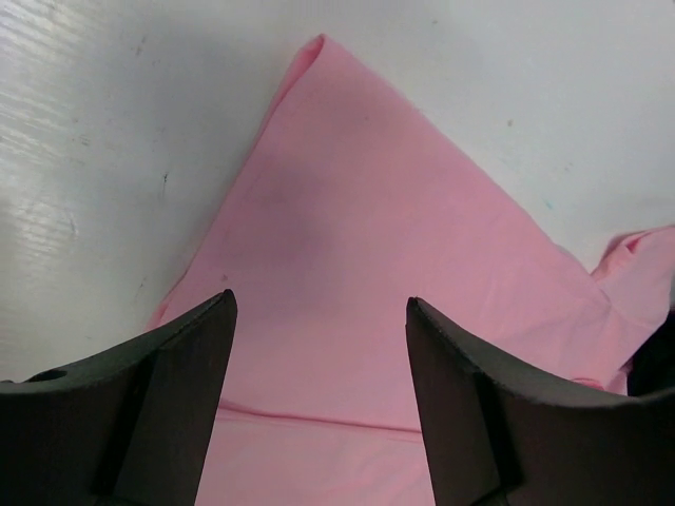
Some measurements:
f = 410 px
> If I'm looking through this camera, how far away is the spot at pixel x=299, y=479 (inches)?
12.6 in
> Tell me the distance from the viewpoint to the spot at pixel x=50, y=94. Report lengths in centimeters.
16.6 cm
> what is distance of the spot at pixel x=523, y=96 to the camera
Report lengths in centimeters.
27.8 cm
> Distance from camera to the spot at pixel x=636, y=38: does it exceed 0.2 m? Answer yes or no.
Yes
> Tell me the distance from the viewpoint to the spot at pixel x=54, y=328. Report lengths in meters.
0.199 m
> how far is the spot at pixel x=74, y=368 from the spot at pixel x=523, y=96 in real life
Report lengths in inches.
11.7 in
